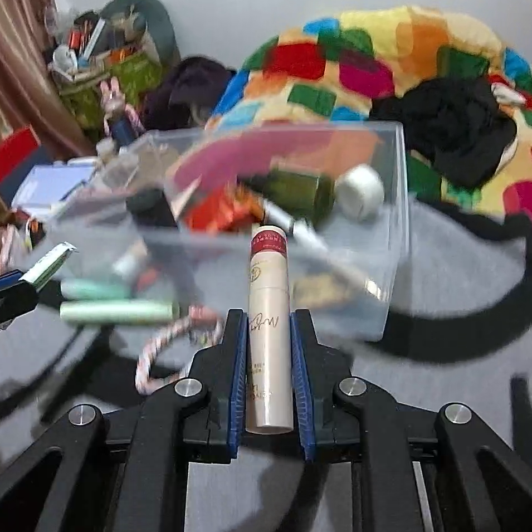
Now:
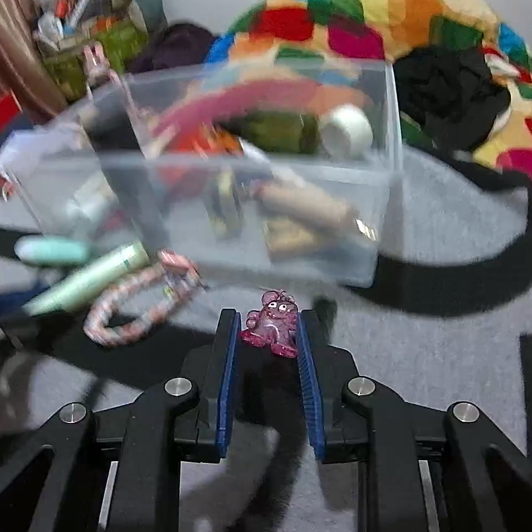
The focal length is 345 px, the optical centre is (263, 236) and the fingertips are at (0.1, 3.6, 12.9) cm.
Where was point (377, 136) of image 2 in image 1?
[389, 193]
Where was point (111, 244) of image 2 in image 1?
[144, 298]
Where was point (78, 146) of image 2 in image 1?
[114, 209]
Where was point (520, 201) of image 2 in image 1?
[518, 251]
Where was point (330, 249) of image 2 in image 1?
[348, 307]
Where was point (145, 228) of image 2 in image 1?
[176, 285]
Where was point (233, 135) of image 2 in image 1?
[254, 192]
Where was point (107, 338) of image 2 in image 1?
[151, 389]
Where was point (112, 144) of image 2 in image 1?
[150, 220]
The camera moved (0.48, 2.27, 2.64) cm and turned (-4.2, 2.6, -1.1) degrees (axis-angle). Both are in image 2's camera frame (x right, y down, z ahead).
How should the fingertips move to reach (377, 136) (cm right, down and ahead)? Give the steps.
Same point in image 1: (389, 193)
Lens distortion: too large to triangulate
Depth ≈ 26.7 cm
Right of the camera ≈ 9.5 cm
Down from the camera ≈ -8.4 cm
From the fingertips = (right, down, depth) - fingertips = (9.5, -8.4, 26.7) - (0.1, 3.6, 12.9) = (9.4, -12.0, 13.8) cm
If I closed now, would that point be between the fingertips? no
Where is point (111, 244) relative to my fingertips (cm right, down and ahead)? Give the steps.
Same point in image 1: (144, 298)
Lens distortion: too large to triangulate
Depth ≈ 21.8 cm
Right of the camera ≈ -10.3 cm
Down from the camera ≈ 0.5 cm
From the fingertips = (right, down, depth) - fingertips = (-10.3, 0.5, 21.8) - (0.1, 3.6, 12.9) = (-10.4, -3.1, 8.9) cm
If I closed now, would that point be between the fingertips? no
